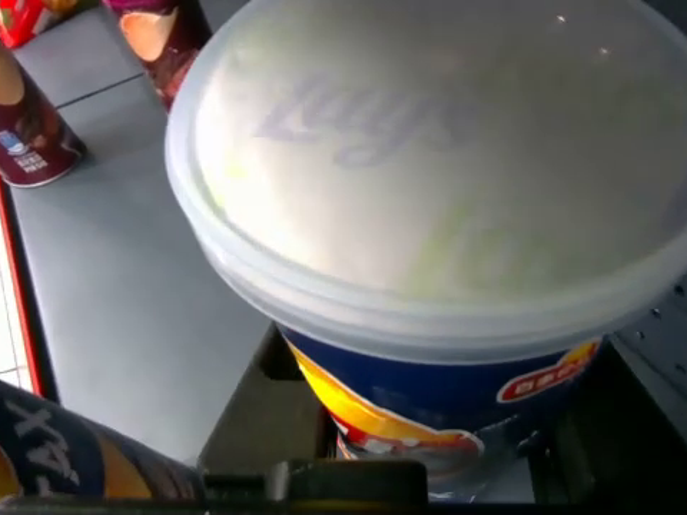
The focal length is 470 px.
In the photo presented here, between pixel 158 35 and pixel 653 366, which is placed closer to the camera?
pixel 653 366

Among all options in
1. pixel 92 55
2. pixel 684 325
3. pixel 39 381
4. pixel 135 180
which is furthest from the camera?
pixel 92 55

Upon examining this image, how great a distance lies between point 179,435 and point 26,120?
0.879 ft

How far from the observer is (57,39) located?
0.56 m

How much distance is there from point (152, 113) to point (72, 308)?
205mm

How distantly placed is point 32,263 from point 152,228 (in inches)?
3.34

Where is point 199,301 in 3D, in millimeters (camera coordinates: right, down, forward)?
(-92, 28, 311)

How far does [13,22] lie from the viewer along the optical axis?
558 mm

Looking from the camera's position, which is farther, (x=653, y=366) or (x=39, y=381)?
(x=39, y=381)

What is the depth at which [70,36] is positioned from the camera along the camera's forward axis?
56.6 centimetres

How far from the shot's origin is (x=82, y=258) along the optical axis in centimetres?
34.8

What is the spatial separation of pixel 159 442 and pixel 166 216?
16.9cm

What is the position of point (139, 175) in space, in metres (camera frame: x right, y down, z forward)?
(-0.165, -0.067, 0.396)

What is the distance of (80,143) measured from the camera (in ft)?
1.36

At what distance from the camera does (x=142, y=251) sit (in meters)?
0.34

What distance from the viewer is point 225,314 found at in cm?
30.3

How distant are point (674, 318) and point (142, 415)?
0.28 metres

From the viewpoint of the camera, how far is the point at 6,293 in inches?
13.50

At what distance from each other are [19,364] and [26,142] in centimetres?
17.2

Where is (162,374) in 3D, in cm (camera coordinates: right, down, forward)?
(-10.5, 6.8, 28.3)

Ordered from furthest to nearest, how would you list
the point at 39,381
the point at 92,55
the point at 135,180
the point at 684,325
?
the point at 92,55 → the point at 135,180 → the point at 39,381 → the point at 684,325

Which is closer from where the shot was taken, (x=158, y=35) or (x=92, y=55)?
(x=158, y=35)

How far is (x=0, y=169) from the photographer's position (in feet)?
1.27
